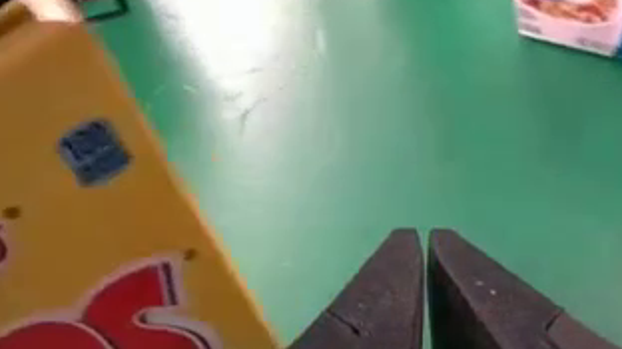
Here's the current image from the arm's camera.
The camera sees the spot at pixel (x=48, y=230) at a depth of 80 mm.
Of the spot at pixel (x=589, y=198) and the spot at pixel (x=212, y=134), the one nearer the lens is the spot at pixel (x=589, y=198).
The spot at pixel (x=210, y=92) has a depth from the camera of 343 mm.
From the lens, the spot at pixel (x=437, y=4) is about 331 mm away.
